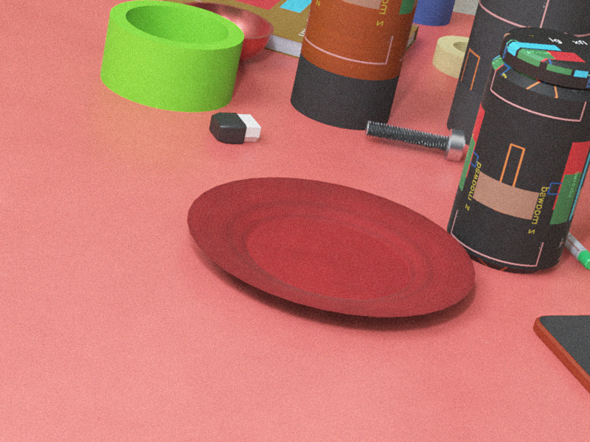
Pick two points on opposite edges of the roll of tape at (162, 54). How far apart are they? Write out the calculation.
Physical span ≈ 9.6 cm
Opposite edges: (105, 43), (237, 69)
Span in pixels = √((237 − 105)² + (69 − 43)²) = 135 px
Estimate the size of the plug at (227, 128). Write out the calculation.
Physical span ≈ 3.5 cm
Opposite edges: (209, 128), (260, 128)
Span in pixels = 260 − 209 = 51 px
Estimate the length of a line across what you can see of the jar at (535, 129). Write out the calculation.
Physical span ≈ 15.3 cm
Opposite edges: (498, 270), (562, 32)
Span in pixels = √((562 − 498)² + (270 − 32)²) = 246 px
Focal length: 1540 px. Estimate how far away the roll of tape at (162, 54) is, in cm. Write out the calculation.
Depth = focal length × physical span ÷ span in pixels = 1540 × 9.6 ÷ 135 = 109.5 cm
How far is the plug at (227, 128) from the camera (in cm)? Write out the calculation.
Depth = focal length × physical span ÷ span in pixels = 1540 × 3.5 ÷ 51 = 105.7 cm
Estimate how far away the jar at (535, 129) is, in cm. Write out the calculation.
Depth = focal length × physical span ÷ span in pixels = 1540 × 15.3 ÷ 246 = 95.8 cm
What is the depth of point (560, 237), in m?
0.965
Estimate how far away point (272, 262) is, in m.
0.905
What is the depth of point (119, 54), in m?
1.095
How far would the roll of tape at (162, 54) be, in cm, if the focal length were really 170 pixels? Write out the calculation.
Depth = focal length × physical span ÷ span in pixels = 170 × 9.6 ÷ 135 = 12.1 cm
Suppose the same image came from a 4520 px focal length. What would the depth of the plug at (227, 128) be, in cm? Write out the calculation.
Depth = focal length × physical span ÷ span in pixels = 4520 × 3.5 ÷ 51 = 310.2 cm
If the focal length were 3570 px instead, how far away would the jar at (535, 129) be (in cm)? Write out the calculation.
Depth = focal length × physical span ÷ span in pixels = 3570 × 15.3 ÷ 246 = 222.0 cm
